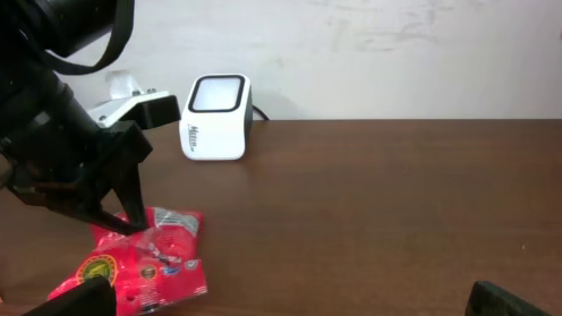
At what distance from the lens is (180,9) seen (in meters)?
0.571

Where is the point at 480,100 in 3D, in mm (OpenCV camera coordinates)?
(323, -93, 584)

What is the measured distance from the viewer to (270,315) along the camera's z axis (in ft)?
0.940

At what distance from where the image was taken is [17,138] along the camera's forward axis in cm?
23.8

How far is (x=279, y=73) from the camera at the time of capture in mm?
601

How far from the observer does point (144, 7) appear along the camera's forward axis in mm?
577

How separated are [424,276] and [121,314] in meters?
0.242

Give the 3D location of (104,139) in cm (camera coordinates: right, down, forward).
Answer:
(-12.9, -1.3, 27.1)

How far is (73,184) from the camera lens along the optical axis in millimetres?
254

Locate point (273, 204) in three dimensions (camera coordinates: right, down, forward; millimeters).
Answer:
(-8, 53, 418)

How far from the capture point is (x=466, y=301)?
28.4 cm

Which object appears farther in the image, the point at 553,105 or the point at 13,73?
the point at 553,105

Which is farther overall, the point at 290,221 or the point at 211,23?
the point at 211,23

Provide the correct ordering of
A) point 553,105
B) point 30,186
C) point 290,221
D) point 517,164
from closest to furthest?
point 30,186 < point 290,221 < point 517,164 < point 553,105

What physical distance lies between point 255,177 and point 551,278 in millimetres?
322

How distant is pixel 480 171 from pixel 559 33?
263 millimetres

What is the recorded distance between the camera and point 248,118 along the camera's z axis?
54.9cm

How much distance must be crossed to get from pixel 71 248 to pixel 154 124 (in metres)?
0.165

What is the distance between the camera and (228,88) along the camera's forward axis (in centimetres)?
54.0

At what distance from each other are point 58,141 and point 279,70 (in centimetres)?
40.2

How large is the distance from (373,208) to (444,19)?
324mm

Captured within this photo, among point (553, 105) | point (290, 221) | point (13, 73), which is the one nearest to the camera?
point (13, 73)

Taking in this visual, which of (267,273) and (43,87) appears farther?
(267,273)
